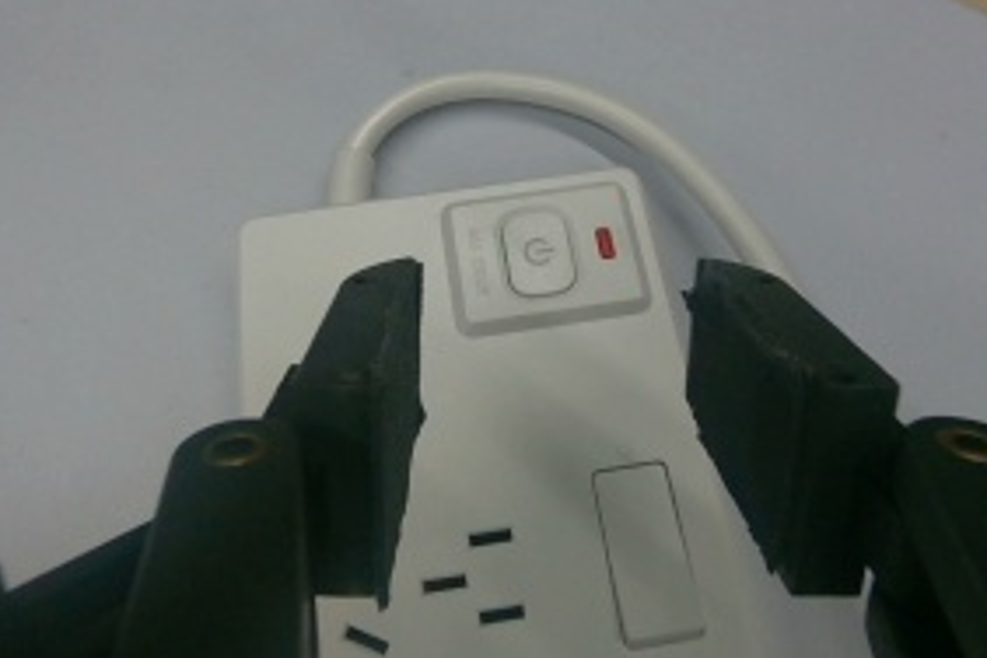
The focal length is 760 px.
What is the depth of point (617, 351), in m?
0.145
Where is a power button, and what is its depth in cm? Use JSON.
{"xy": [537, 246], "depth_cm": 15.1}
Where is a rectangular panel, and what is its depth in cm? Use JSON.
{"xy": [649, 551], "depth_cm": 13.1}
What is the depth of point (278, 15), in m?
0.209
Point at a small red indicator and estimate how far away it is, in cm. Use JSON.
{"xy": [603, 239], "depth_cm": 15.2}
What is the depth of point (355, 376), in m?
0.075
